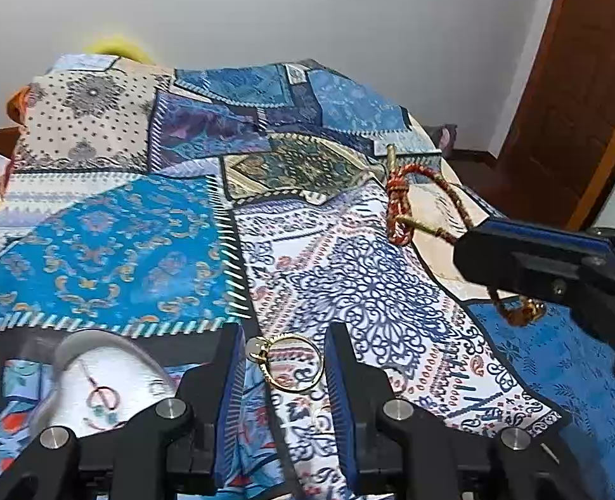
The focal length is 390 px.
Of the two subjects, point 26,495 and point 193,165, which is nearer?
point 26,495

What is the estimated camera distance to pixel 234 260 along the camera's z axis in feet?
1.109

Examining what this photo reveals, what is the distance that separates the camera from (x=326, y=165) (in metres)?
0.555

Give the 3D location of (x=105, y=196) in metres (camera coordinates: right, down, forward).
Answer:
(-0.216, -0.057, 0.375)

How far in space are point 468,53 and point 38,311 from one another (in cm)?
209.1

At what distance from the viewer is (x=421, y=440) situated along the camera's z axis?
0.230 ft

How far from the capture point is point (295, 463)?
18.4 centimetres

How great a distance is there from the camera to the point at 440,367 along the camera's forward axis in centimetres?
24.6

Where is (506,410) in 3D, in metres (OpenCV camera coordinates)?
(0.130, 0.105, 0.214)

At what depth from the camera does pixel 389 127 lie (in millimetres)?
790

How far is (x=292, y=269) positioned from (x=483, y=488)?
271 mm

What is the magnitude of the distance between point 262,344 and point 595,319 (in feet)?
0.775

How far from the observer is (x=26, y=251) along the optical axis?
0.886 feet

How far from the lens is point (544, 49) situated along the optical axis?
1676 millimetres

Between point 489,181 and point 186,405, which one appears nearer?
point 186,405

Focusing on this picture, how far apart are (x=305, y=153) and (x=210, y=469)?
0.524 meters

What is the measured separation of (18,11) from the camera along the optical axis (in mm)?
903

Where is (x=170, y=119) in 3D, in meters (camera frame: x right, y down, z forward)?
(-0.234, -0.223, 0.613)

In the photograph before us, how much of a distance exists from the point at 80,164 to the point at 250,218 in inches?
12.71

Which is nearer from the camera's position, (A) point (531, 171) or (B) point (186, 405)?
(B) point (186, 405)

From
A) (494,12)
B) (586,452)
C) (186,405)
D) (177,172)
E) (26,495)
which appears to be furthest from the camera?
(494,12)

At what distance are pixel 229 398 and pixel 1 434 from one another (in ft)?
0.687

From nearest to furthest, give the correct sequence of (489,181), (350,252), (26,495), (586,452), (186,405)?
(26,495) → (186,405) → (586,452) → (350,252) → (489,181)
